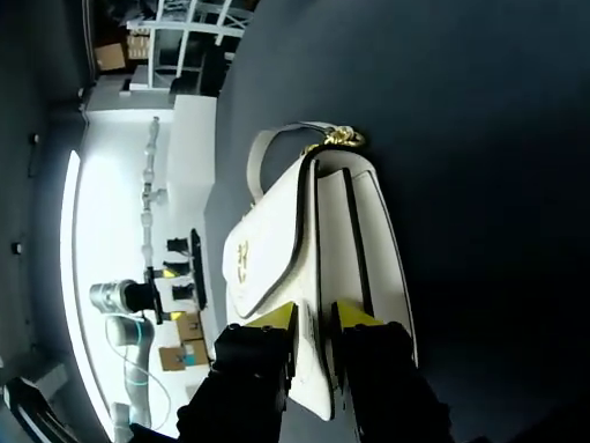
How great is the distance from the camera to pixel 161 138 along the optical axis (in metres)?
2.758

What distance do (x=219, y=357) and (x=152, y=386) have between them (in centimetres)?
328.1

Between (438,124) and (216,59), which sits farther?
(216,59)

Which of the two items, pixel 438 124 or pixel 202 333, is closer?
pixel 438 124

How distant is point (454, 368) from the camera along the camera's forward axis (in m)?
0.086

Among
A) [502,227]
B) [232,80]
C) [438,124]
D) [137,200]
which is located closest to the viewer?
[502,227]

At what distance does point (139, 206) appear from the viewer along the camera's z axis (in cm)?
259.3

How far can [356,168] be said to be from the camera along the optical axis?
0.133m

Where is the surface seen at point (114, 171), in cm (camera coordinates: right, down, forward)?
(-236.2, -60.1, 250.3)

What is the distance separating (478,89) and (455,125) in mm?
21

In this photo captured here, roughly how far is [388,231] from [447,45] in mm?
104

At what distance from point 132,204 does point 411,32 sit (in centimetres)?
323.2

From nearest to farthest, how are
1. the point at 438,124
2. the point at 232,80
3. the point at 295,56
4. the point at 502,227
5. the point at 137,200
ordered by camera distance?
the point at 502,227
the point at 438,124
the point at 295,56
the point at 232,80
the point at 137,200

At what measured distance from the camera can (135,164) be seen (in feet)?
8.677

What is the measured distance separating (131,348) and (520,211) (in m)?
0.936

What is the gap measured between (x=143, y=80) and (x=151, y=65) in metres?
0.369

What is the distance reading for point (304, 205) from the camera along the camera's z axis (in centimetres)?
12.6

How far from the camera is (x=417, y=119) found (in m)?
0.106

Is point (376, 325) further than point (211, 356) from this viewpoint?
No

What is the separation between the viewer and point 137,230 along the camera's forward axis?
8.315 ft

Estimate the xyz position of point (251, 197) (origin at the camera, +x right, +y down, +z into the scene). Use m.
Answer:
(-0.064, -0.035, 0.351)

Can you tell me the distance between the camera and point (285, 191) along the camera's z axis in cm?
13.8

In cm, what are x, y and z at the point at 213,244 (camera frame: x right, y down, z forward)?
(-25.3, 7.2, 72.3)
